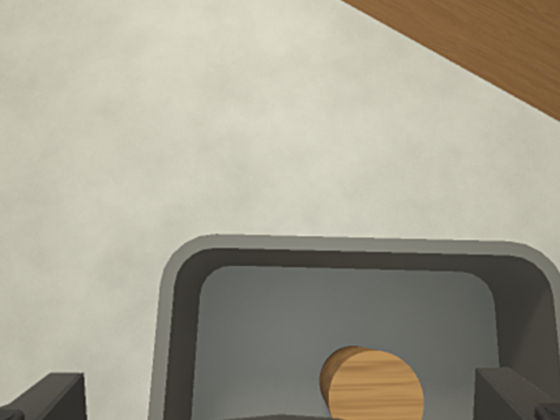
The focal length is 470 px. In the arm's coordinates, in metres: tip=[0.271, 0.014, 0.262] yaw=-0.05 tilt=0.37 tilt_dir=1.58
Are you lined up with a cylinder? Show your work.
Cylinder: at (372, 389)
Spot straight below the gripper: (286, 359)
Error right in the image ~ 0.040 m
Error up in the image ~ -0.009 m
Image right, in the arm's axes = (cos(yaw), sin(yaw)) = (cos(-0.05), sin(-0.05)) = (0.999, -0.050)
Image up, in the arm's axes = (-sin(yaw), cos(yaw)) = (0.050, 0.999)
Move = error right * image right + error up * image up = 0.040 * (0.999, -0.050) + (-0.009) * (0.050, 0.999) = (0.040, -0.011) m
Target = tip + move = (0.271, 0.014) + (0.040, -0.011) = (0.311, 0.003) m
Length of the move = sqrt(0.040**2 + (-0.011)**2) = 0.041 m
Lined up (within 0.02 m)? 0.041 >= 0.02, so no
